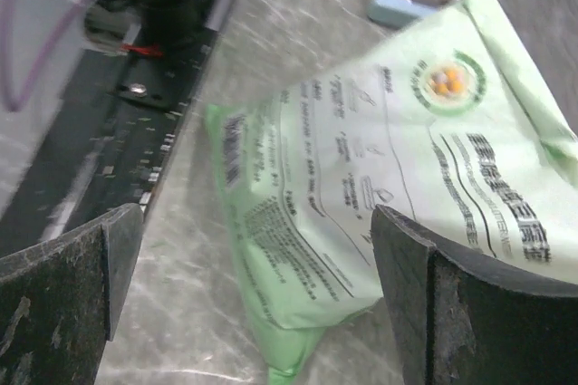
how far ahead along the gripper direction is the bag located at (x=426, y=131)
Report lengths in centimeters. Just the number.
11
What's the sideways correction so the jaws line up with the bag located at (x=426, y=131) (centimeters)? Just the number. Positive means right.
+11
